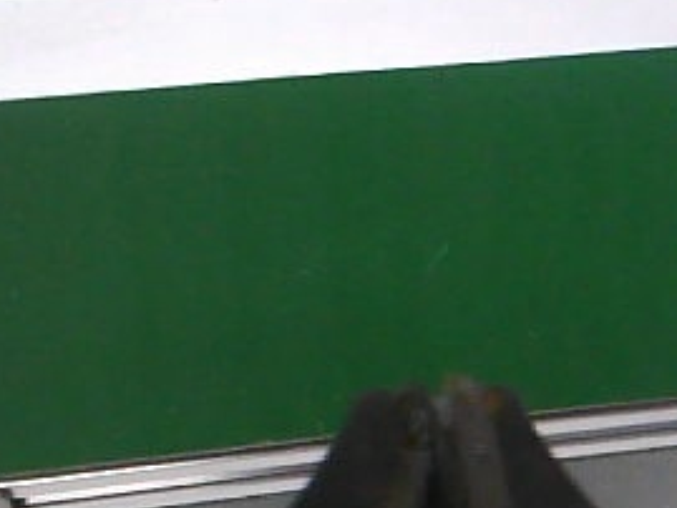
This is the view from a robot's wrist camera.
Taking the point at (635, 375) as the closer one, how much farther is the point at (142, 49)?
Approx. 8.0 inches

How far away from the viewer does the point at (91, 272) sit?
Approx. 14.7 inches

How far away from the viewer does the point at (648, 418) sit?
Approx. 13.3 inches

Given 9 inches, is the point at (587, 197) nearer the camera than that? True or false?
False

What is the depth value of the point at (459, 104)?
Approx. 16.5 inches

